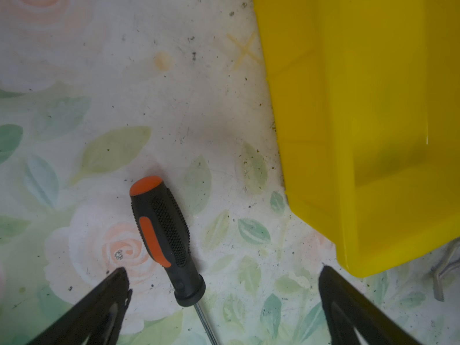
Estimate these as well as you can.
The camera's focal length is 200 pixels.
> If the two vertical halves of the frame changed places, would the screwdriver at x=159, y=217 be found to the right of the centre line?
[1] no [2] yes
[2]
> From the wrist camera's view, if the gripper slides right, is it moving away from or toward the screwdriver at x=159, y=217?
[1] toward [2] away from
[2]
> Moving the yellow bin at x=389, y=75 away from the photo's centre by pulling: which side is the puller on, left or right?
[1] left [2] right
[2]
